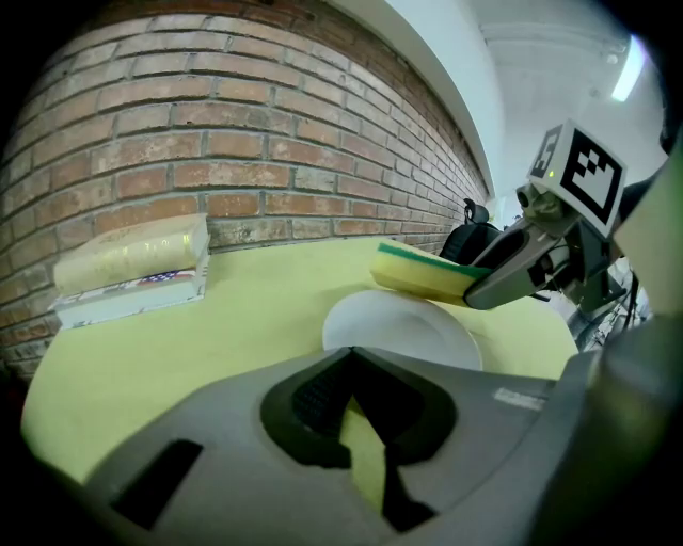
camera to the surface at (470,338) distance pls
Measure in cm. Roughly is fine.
about 14 cm

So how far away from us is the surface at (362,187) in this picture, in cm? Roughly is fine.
about 45 cm

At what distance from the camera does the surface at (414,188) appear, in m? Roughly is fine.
about 0.61 m

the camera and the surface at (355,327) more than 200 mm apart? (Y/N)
N

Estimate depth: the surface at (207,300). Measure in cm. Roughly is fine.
about 16 cm

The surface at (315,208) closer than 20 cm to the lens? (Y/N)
N

